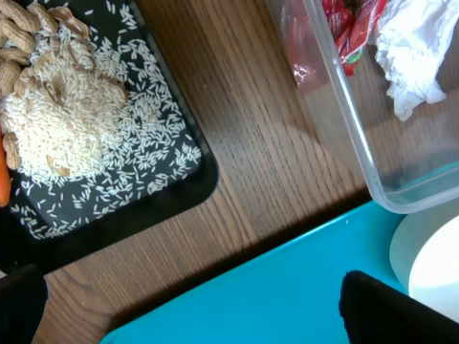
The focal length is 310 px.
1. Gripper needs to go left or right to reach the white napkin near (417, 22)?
right
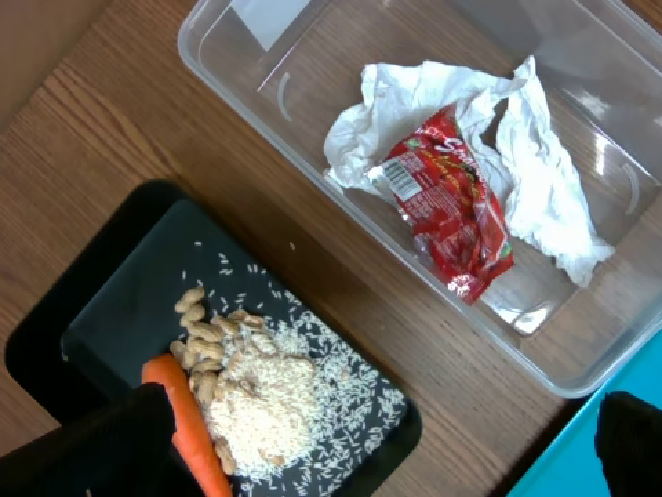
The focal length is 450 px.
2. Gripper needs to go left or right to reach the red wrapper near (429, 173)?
right
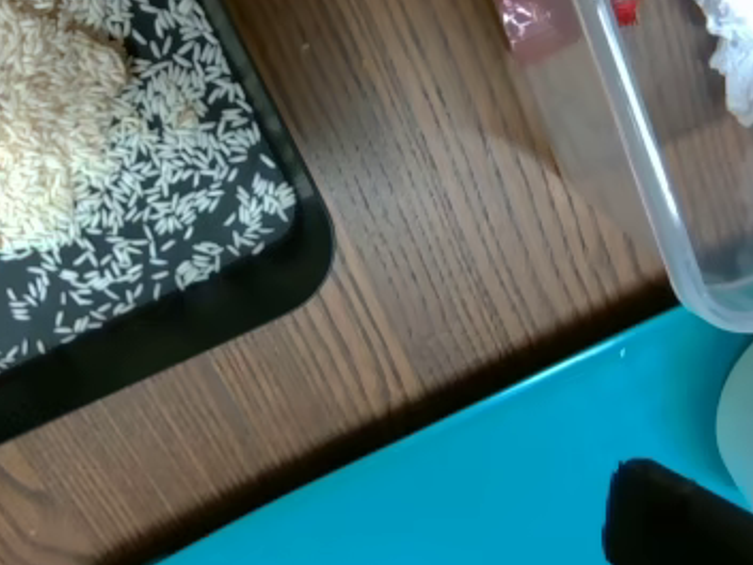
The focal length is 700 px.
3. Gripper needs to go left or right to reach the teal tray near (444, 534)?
right
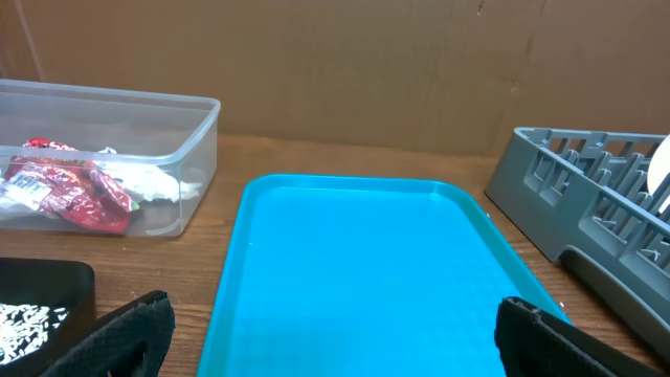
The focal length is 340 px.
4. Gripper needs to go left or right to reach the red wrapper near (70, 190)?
left
